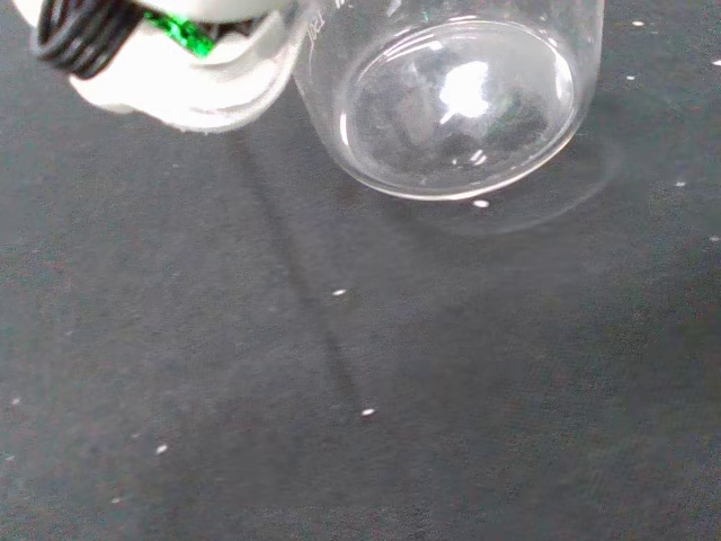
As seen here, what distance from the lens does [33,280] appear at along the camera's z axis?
0.550ft

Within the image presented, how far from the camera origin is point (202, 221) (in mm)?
171

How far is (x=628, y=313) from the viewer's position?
0.436 ft

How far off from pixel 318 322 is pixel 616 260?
0.206 feet

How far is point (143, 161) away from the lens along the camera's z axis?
0.629 feet

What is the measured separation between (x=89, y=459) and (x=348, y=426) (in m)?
0.051

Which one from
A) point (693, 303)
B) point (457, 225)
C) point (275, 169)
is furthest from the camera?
point (275, 169)

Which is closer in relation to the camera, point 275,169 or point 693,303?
point 693,303

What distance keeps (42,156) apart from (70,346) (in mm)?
76

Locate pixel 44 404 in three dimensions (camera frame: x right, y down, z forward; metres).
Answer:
(-0.066, 0.027, 0.144)

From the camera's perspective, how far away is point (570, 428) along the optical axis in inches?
4.71

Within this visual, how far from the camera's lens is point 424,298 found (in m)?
0.144

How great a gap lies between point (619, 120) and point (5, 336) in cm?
15.3

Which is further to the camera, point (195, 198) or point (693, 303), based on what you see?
point (195, 198)

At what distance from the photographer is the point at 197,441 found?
132mm

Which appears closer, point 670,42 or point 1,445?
point 1,445

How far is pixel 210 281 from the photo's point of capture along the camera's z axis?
0.516 feet

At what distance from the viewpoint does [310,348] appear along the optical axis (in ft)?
0.460

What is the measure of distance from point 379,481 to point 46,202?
0.124 meters

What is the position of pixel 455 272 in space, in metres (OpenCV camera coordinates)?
(0.020, 0.000, 0.147)

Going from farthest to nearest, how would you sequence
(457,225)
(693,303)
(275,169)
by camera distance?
(275,169), (457,225), (693,303)

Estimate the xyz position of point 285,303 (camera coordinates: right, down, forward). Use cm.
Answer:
(-1.7, 0.7, 14.9)
